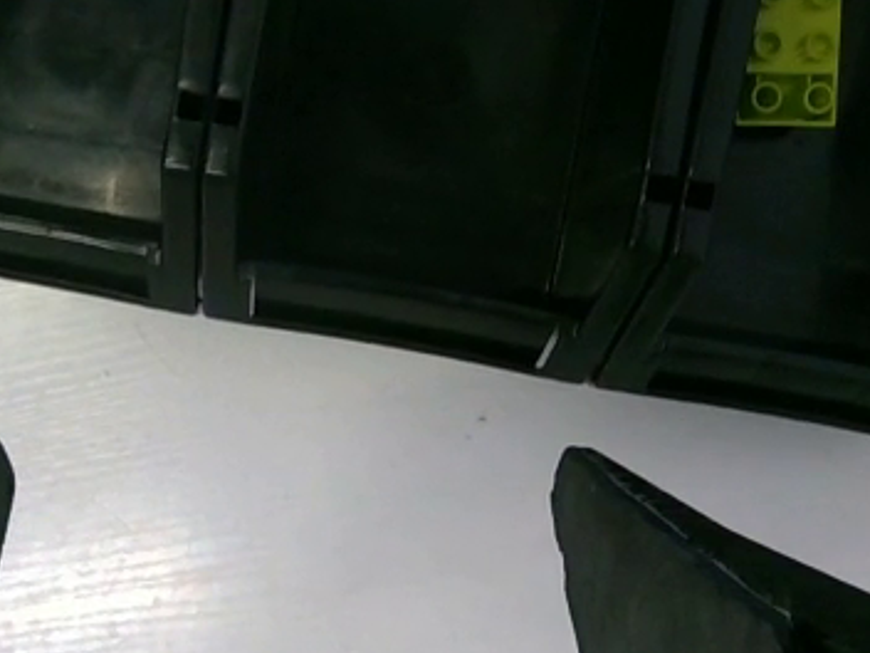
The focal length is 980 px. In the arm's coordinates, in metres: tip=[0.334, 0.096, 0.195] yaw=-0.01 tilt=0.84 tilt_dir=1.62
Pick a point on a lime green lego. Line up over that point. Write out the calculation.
Lime green lego: pixel (794, 68)
Where the gripper would land: (335, 380)
Error right in the image ≈ 0.141 m
Error up in the image ≈ 0.099 m
Image right, in the arm's axes = (cos(yaw), sin(yaw)) = (cos(-0.01), sin(-0.01)) = (1.000, -0.010)
Image up, in the arm's axes = (-sin(yaw), cos(yaw)) = (0.010, 1.000)
Move = error right * image right + error up * image up = 0.141 * (1.000, -0.010) + 0.099 * (0.010, 1.000) = (0.142, 0.098) m
New position = tip + move = (0.334, 0.096) + (0.142, 0.098) = (0.476, 0.194) m
Distance to move = sqrt(0.142^2 + 0.098^2) = 0.173 m
Already lined up (within 0.02 m)? 0.173 >= 0.02, so no
